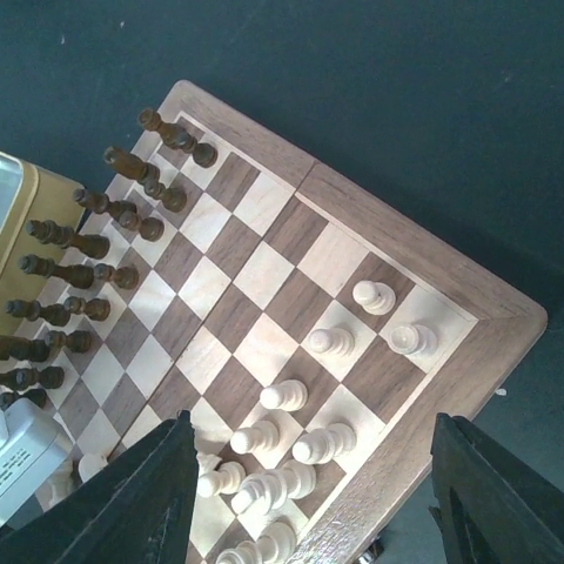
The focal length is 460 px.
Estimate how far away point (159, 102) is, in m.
0.369
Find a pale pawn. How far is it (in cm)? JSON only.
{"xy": [324, 443], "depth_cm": 19.6}
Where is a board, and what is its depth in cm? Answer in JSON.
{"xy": [252, 269], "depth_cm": 26.5}
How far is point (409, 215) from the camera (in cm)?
25.4
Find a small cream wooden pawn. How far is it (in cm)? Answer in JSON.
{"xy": [260, 437], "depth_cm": 22.6}
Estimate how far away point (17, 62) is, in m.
0.492
